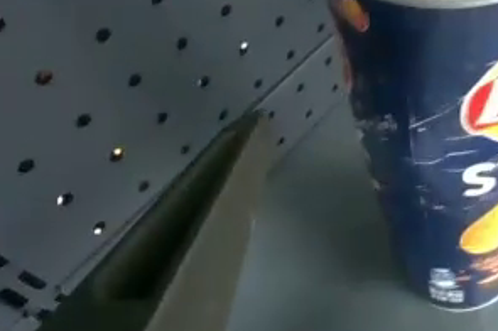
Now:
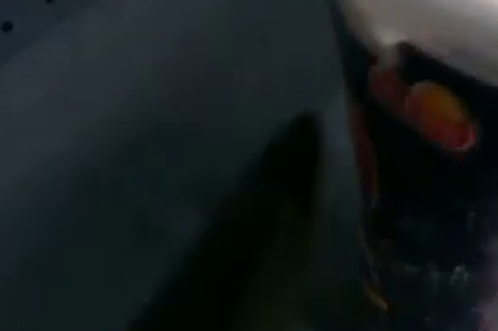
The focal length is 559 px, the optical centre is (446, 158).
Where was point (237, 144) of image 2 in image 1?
hidden
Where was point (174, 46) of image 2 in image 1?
hidden
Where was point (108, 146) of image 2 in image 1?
[345, 281]
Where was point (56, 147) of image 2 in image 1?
[302, 283]
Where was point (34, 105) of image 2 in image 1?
[277, 242]
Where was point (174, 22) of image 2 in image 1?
hidden
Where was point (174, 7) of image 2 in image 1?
hidden
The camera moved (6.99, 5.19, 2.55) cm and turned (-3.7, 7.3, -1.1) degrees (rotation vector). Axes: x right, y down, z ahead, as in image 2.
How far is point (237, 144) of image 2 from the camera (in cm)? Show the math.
In image 1: hidden, so can't triangulate
Depth by eye ~ 27.7 cm
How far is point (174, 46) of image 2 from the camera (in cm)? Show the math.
In image 1: hidden, so can't triangulate
Depth by eye ~ 30.4 cm
